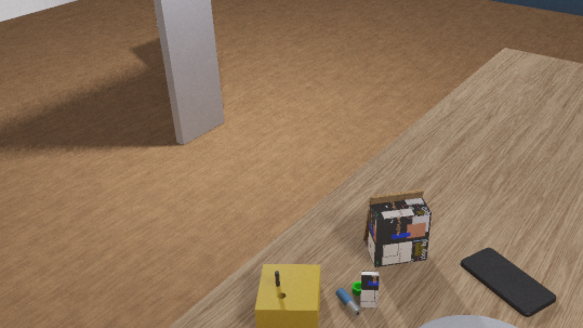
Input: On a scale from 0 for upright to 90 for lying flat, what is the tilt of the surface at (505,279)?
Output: 90 deg
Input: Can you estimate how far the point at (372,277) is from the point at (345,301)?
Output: 0.059m
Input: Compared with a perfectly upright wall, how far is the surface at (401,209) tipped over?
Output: 90 deg
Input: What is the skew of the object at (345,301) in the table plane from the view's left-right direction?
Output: 64 deg
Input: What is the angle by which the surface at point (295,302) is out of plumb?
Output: 90 deg
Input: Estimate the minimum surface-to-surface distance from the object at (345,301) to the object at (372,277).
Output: 0.006m
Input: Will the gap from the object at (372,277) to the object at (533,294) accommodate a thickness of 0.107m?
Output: Yes
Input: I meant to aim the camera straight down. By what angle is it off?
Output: 59 deg
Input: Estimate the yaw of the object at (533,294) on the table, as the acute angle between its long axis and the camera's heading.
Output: 28 deg
